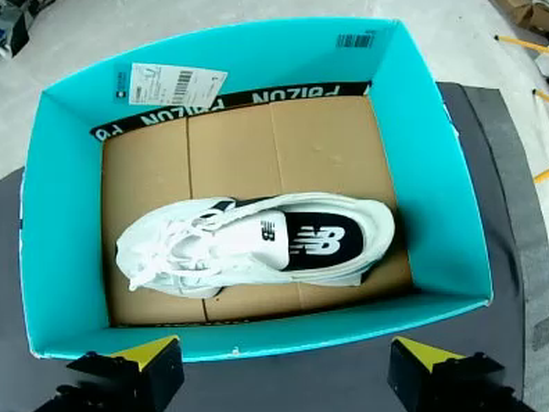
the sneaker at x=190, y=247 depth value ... 25.5 centimetres
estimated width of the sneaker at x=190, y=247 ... 7.3 centimetres
